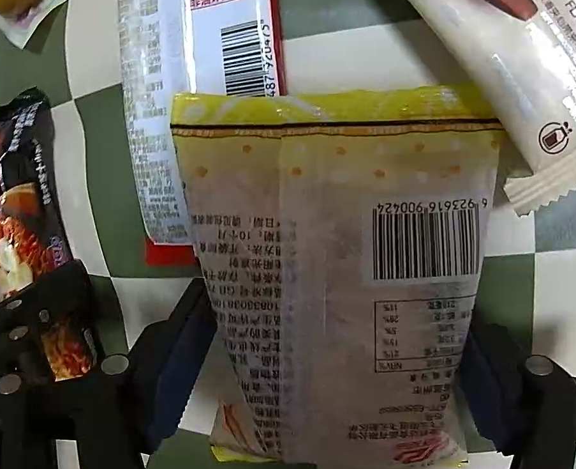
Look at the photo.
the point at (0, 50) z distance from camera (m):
0.13
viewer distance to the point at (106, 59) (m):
0.12
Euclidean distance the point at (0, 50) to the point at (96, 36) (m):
0.06
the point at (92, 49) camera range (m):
0.12
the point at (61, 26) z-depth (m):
0.12
